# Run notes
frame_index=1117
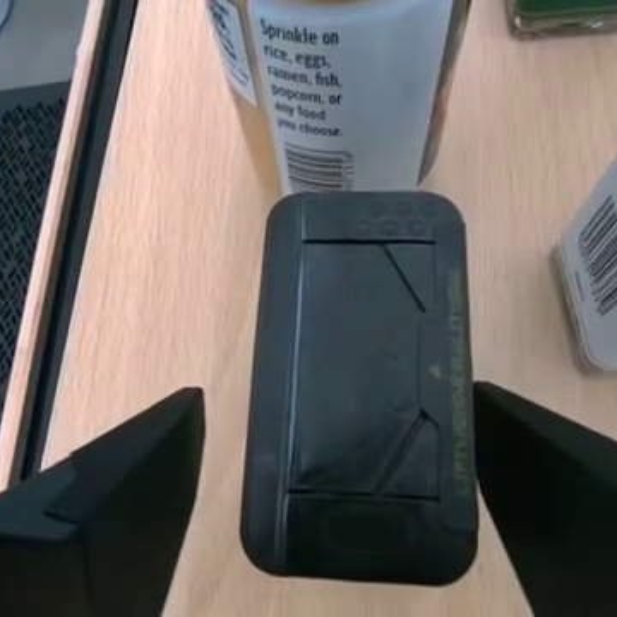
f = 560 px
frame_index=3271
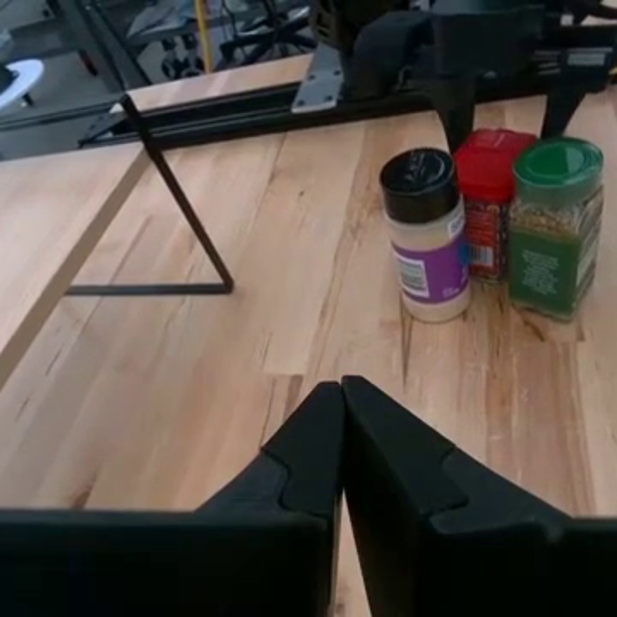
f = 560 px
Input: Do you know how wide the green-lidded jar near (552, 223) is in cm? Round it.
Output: 5cm
